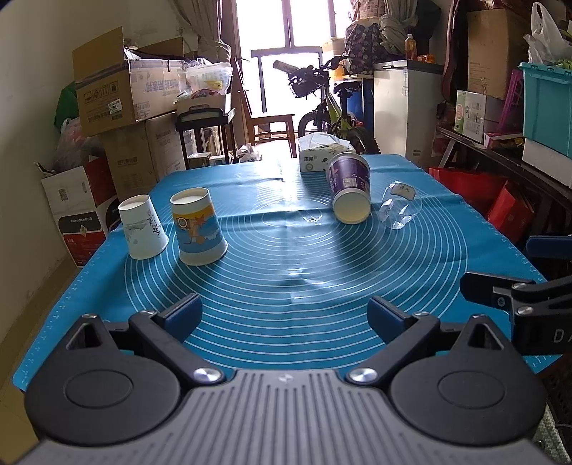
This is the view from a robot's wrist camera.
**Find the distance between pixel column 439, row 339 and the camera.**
approximately 8.2 centimetres

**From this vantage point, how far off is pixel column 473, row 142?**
approximately 85.9 centimetres

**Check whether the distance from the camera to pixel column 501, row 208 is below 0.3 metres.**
no

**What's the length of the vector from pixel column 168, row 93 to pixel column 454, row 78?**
approximately 129.9 centimetres

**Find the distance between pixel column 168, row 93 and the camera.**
approximately 86.6 centimetres

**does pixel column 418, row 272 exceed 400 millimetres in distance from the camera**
no

